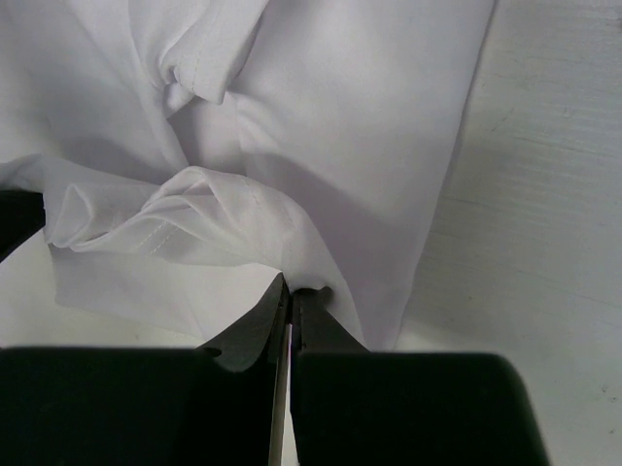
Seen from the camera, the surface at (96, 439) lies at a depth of 2.9 centimeters.
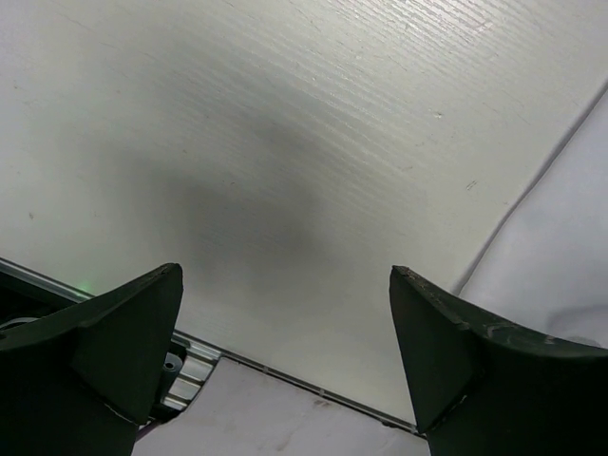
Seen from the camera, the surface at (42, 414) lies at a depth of 7.1 centimeters.
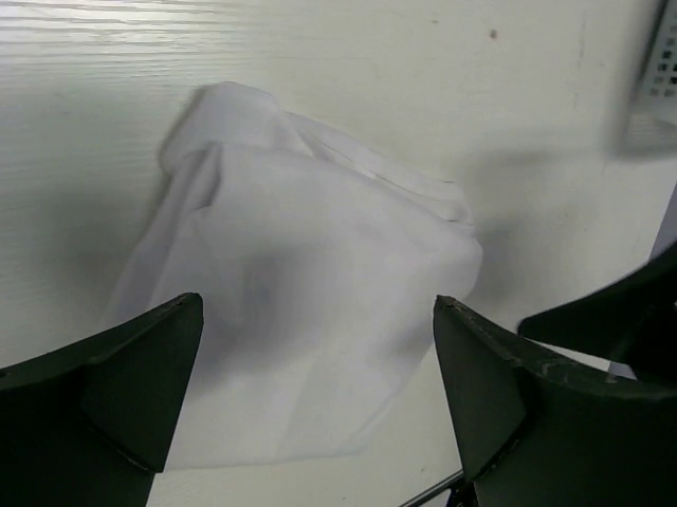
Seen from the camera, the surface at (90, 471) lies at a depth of 8.3 centimeters.
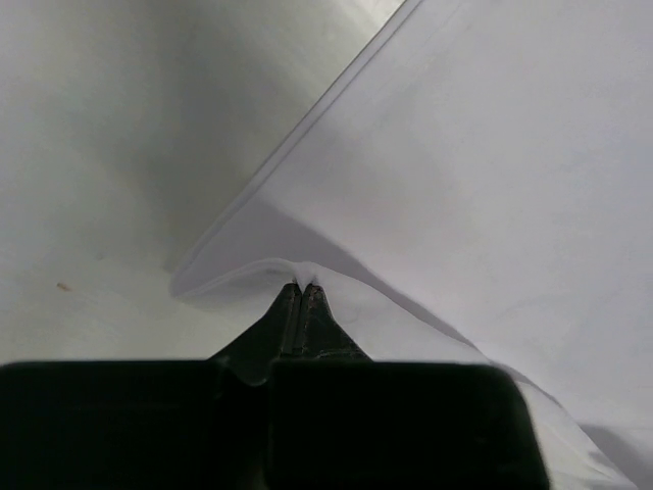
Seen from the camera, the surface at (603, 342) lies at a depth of 26.5 centimeters.
